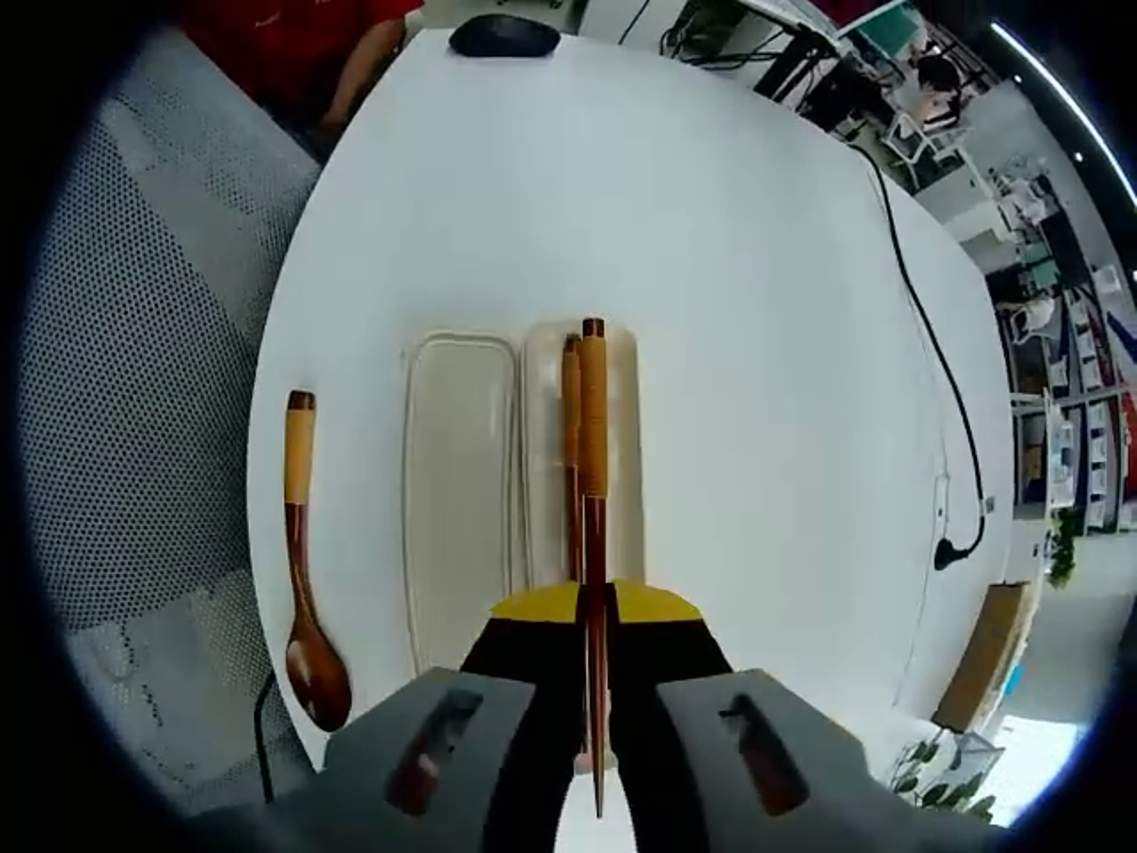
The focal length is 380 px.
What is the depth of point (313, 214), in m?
0.165
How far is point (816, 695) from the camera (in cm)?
20.3
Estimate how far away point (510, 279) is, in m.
0.188
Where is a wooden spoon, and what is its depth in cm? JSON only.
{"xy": [317, 674], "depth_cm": 11.8}
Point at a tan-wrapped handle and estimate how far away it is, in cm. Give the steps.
Location: (594, 347)
Edge pixels: (593, 318), (593, 496)
Span in pixels = 496 - 318 = 178 px
True span ≈ 6.1 cm
Depth = focal length · true span / span in pixels = 380 · 6.1 / 178 = 13.0 cm
